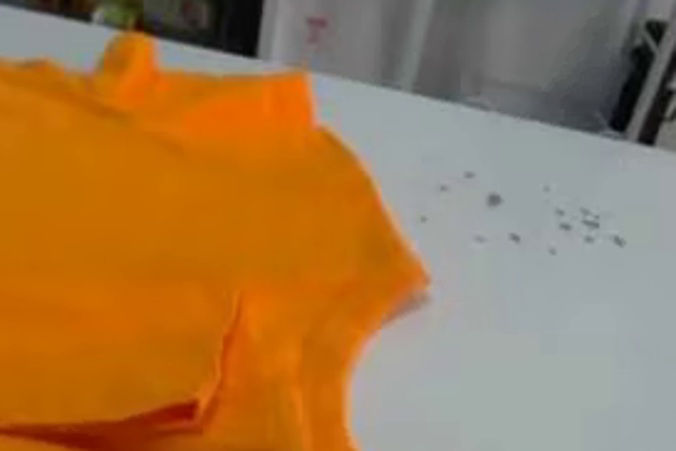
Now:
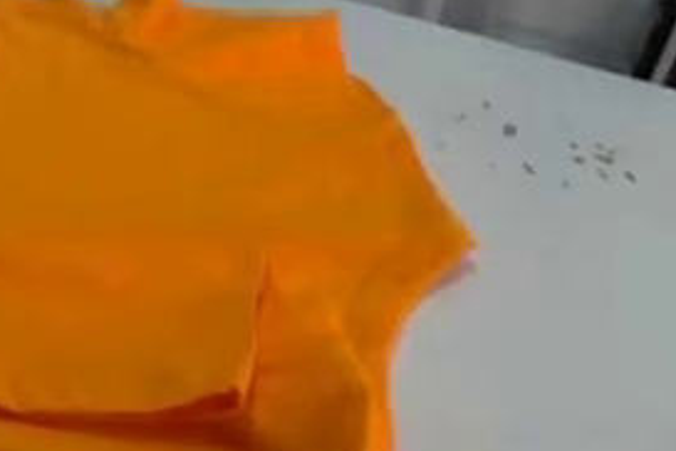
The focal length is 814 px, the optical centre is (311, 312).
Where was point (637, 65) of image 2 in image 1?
[613, 115]
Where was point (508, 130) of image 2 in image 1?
[492, 199]
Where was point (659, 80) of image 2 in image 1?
[635, 130]
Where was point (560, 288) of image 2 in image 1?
[549, 358]
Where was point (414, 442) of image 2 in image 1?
out of view
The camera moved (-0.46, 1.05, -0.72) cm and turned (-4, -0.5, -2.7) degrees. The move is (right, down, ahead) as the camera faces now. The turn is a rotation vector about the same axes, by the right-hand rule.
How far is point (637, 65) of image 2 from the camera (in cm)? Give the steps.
Same point in image 1: (613, 115)
Lens distortion: small
Corrected for the turn = (613, 115) rotated by (4, 0.5, 2.7) degrees = (637, 68)
Parallax in y = 68 - 65 = 3 px, too small to triangulate
Estimated depth ≈ 176.5 cm
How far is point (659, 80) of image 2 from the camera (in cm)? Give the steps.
Same point in image 1: (635, 130)
Lens distortion: small
Corrected for the turn = (635, 130) rotated by (4, 0.5, 2.7) degrees = (659, 85)
Parallax in y = 85 - 80 = 5 px, too small to triangulate
Estimated depth ≈ 152.1 cm
